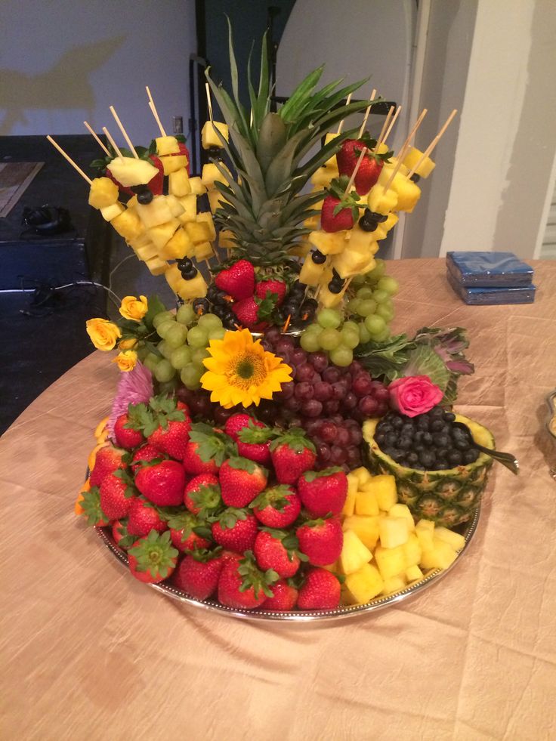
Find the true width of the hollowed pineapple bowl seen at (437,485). 13.1 cm
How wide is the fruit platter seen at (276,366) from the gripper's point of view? 40.8 cm
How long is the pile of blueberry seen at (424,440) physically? 11.8 cm
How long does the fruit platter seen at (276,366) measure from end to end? 69.1 cm
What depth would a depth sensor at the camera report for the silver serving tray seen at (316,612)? 85.0 cm
